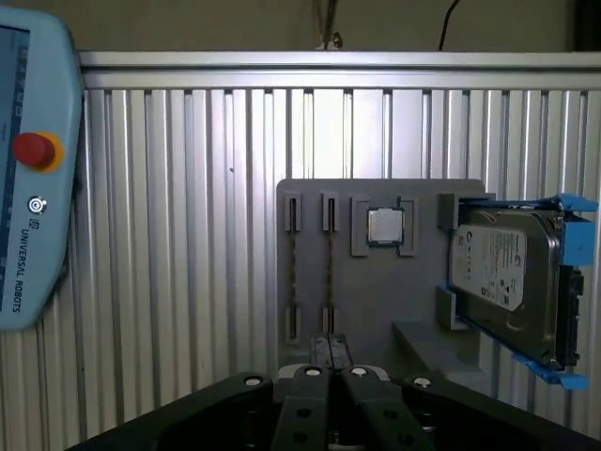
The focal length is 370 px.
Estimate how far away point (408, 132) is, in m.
0.369
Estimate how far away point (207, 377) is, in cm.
38.5
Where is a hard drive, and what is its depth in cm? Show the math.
Position in the image: (514, 286)
Edge pixels: (511, 347), (520, 206)
Size in the image = √((520 - 511)² + (347 - 206)²) = 141 px
Real size ≈ 10.3 cm
Depth = focal length × real size / size in the image = 370 × 10.3 / 141 = 27.0 cm
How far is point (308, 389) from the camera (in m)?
0.102
